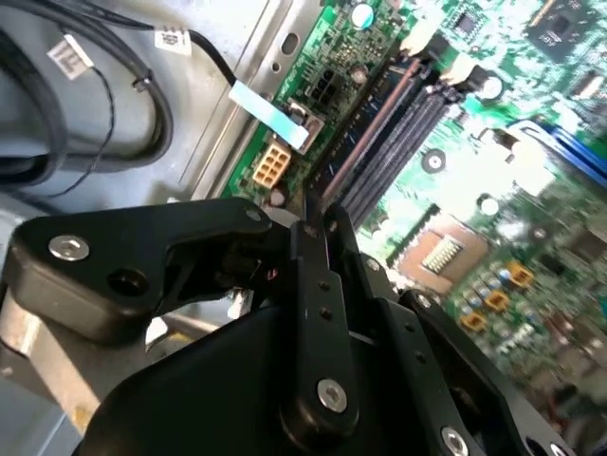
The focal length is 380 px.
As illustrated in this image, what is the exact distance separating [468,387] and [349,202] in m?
0.106

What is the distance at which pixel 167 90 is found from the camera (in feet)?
0.577

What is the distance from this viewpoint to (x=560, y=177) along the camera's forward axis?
18.6 cm

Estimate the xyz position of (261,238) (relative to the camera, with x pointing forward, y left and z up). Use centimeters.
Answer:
(10.8, 1.2, -0.3)

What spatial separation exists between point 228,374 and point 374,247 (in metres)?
0.147

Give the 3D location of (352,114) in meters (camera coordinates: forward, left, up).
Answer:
(0.162, -0.022, 0.049)

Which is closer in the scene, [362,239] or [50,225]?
[50,225]

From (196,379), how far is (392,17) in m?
0.153

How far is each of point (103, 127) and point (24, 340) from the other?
14.3 cm

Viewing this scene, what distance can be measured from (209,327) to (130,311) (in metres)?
0.178

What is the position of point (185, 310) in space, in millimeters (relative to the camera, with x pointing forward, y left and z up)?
(232, 72, -51)

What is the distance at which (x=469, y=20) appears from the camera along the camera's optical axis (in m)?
0.154

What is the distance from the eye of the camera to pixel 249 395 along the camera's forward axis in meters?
0.064

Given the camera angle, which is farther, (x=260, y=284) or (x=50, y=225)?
(x=260, y=284)

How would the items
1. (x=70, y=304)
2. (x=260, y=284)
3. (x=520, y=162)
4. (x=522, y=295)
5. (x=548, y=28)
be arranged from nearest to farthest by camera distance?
1. (x=70, y=304)
2. (x=260, y=284)
3. (x=548, y=28)
4. (x=520, y=162)
5. (x=522, y=295)

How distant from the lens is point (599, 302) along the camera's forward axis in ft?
0.731

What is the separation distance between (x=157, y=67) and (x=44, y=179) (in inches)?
2.80

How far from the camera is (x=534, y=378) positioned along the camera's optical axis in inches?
9.87

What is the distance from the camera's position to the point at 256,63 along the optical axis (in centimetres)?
17.1

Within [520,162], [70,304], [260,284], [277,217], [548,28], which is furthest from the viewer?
[520,162]

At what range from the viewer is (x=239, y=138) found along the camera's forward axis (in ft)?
0.603

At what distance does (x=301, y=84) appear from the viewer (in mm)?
163

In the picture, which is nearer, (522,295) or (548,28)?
(548,28)
